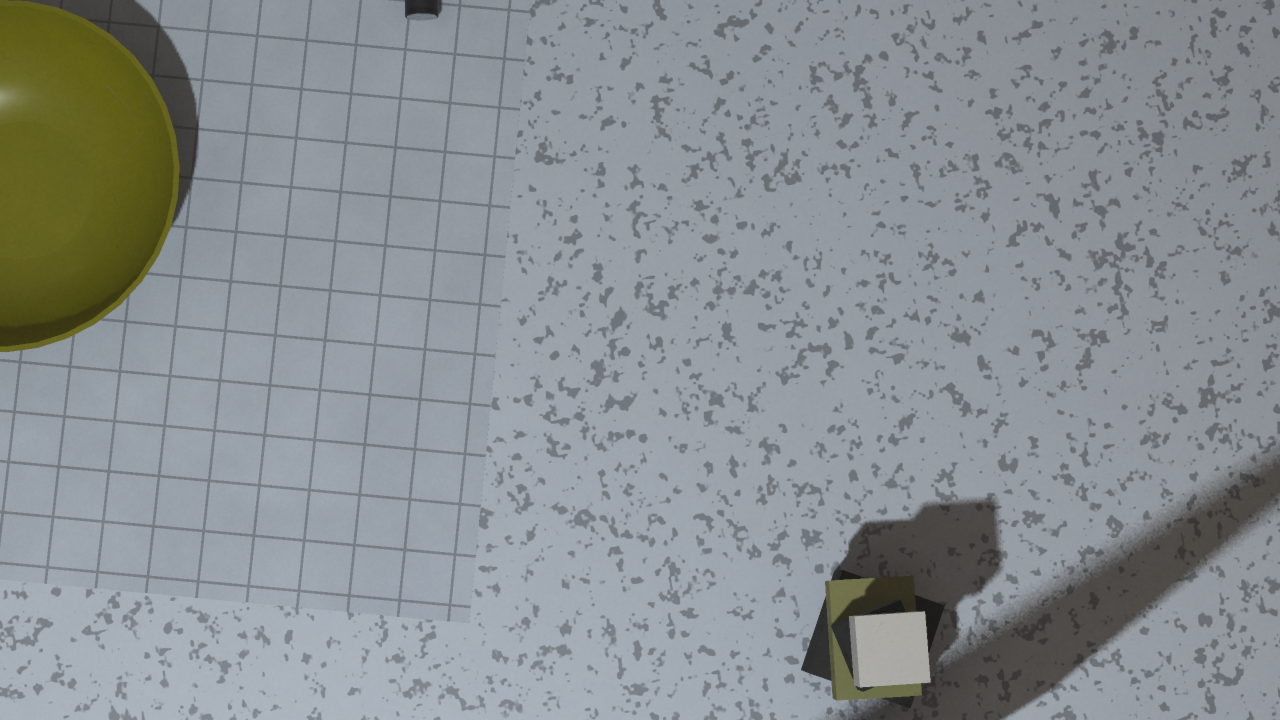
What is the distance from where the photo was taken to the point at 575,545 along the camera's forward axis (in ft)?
4.68

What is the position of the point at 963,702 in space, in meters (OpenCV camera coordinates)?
(0.174, 0.184, 1.421)

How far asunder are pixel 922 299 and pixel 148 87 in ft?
1.41

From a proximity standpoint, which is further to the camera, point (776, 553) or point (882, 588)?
point (776, 553)

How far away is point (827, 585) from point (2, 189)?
1.632 feet

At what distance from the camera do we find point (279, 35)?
57.18 inches

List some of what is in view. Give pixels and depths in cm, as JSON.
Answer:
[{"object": "cube", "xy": [889, 649], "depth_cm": 127.1}]

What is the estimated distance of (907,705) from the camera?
1365 mm

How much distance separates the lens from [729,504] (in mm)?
1430

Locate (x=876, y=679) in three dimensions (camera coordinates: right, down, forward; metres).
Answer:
(0.114, 0.153, 1.269)

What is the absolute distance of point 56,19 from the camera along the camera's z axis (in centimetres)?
140.4

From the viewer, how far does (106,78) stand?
1425 mm

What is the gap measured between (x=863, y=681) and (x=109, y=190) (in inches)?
19.55

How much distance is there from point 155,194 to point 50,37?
4.00 inches

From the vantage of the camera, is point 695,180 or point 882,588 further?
point 695,180

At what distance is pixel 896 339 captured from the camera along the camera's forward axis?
1438 mm

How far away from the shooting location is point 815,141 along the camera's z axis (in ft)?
4.75
